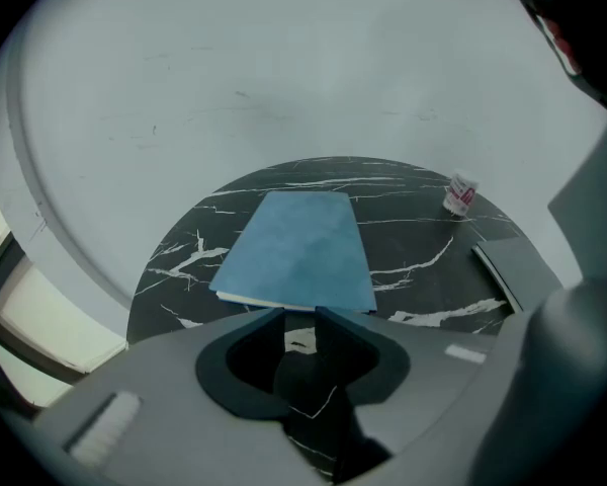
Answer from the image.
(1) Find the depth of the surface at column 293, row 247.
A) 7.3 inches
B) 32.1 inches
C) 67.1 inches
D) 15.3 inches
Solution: A) 7.3 inches
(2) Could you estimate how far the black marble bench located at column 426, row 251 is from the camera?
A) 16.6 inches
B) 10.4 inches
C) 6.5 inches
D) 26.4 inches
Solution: C) 6.5 inches
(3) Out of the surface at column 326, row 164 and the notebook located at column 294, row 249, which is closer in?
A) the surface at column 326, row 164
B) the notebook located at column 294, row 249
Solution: B) the notebook located at column 294, row 249
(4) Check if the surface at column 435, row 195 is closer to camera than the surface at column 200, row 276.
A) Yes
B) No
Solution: B) No
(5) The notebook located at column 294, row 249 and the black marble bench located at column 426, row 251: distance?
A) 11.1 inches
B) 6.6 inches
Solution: B) 6.6 inches
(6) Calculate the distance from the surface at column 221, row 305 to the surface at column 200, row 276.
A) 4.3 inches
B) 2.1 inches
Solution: B) 2.1 inches
